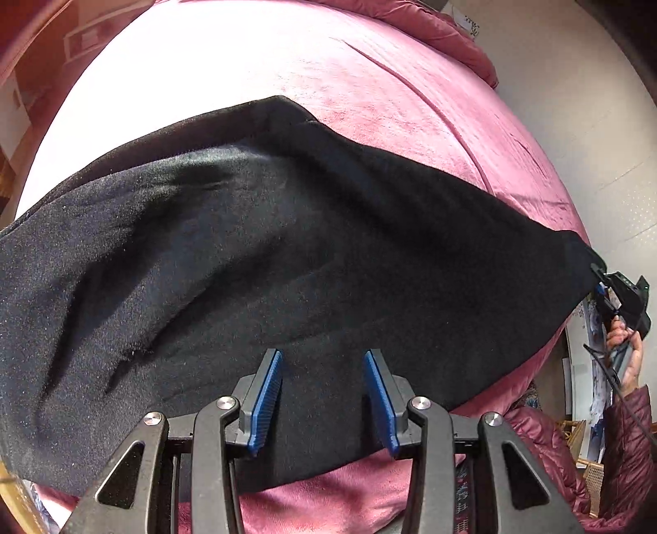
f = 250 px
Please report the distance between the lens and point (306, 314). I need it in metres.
0.138 m
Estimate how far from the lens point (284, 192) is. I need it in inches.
5.9 in
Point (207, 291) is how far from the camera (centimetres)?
12.2 cm
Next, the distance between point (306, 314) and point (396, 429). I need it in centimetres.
8.2 cm
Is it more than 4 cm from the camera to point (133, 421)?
Yes
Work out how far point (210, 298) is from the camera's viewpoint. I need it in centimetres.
12.2 cm
